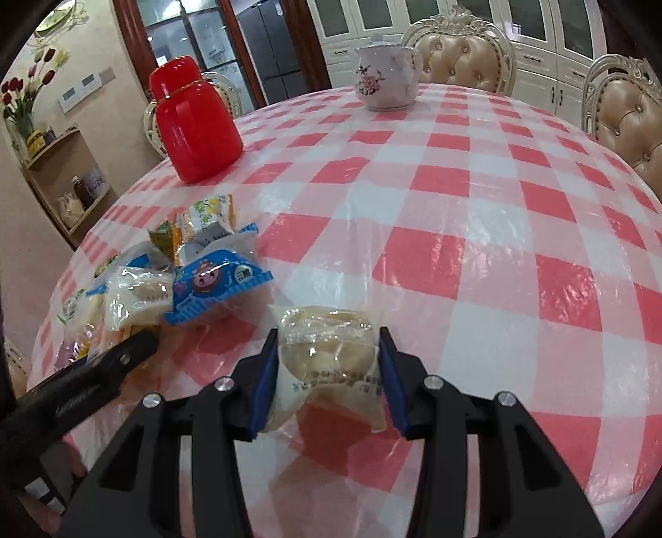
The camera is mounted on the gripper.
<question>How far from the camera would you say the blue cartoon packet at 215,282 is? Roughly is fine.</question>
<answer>I'd estimate 14 cm.</answer>
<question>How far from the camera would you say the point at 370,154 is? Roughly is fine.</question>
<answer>The camera is 29 cm from the point at 370,154.</answer>
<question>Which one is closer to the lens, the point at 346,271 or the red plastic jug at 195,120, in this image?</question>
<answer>The point at 346,271 is closer.</answer>
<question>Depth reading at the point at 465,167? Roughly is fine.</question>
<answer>The point at 465,167 sits about 23 cm away.</answer>
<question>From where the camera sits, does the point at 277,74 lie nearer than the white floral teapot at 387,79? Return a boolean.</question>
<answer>false</answer>
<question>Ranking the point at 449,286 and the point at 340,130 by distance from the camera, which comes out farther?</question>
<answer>It's the point at 340,130.</answer>
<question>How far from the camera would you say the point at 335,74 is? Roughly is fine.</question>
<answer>178 cm or so.</answer>
